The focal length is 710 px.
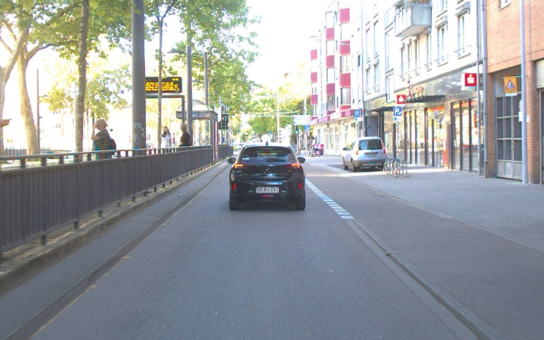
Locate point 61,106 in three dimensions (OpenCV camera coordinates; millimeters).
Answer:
(-20426, -5905, 68989)

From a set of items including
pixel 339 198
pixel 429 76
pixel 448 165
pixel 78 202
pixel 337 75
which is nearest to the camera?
pixel 78 202

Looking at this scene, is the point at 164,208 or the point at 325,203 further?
the point at 325,203

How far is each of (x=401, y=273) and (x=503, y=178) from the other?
19.9 m

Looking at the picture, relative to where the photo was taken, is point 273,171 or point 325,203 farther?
point 325,203

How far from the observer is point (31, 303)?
20.5 ft

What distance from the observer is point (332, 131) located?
77141 mm

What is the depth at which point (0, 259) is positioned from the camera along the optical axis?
6394 millimetres

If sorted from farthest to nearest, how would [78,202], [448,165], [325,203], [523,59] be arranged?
[448,165] > [523,59] > [325,203] > [78,202]

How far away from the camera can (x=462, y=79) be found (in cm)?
2939

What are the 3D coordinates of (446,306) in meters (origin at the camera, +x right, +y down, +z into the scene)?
(1.68, 1.25, 6.92)

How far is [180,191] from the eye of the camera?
19687mm

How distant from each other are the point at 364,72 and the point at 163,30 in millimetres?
35776

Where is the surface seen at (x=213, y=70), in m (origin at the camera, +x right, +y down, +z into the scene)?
(-3.50, -5.70, 42.64)

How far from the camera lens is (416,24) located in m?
35.7

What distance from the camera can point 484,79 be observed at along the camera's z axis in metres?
27.7

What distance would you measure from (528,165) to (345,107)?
132ft

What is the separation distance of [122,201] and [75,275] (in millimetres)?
4717

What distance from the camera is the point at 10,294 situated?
250 inches

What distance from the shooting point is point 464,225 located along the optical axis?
13093 millimetres

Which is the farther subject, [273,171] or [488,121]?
[488,121]

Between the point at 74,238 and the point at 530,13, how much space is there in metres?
19.0

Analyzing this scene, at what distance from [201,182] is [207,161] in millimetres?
6541
